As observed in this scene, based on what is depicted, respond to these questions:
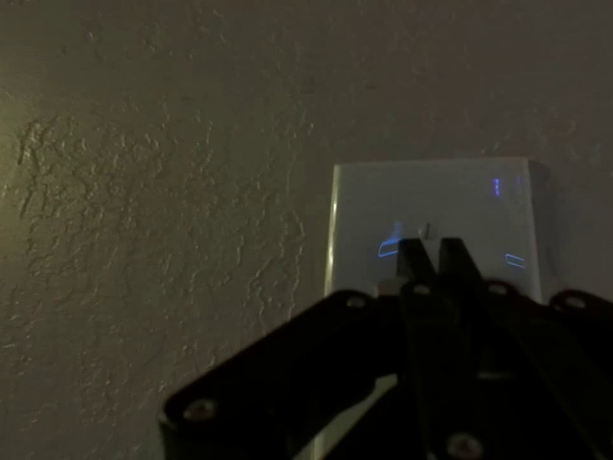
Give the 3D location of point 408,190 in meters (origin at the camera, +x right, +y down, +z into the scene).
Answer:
(0.043, -0.017, 0.193)

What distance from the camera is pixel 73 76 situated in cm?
27.6

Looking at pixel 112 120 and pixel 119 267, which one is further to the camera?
pixel 112 120

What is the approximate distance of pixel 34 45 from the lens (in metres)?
0.29

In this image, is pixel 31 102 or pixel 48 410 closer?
pixel 48 410

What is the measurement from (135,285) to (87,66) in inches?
5.50

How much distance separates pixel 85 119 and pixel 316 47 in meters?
0.13

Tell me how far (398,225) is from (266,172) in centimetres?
6.7

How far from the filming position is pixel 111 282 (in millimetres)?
220

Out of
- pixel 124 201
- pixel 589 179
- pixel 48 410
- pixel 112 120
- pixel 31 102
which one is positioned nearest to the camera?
pixel 589 179

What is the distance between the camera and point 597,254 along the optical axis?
163mm

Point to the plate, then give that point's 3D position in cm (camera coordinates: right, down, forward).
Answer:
(442, 194), at (5.6, -1.5, 18.8)

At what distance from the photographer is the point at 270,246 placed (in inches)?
8.01

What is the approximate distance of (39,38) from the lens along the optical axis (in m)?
0.30

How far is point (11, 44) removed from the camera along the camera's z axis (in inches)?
11.87

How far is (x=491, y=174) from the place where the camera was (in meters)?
0.18

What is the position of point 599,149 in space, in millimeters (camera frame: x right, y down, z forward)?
(115, -32, 175)

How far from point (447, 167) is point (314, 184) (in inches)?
2.27
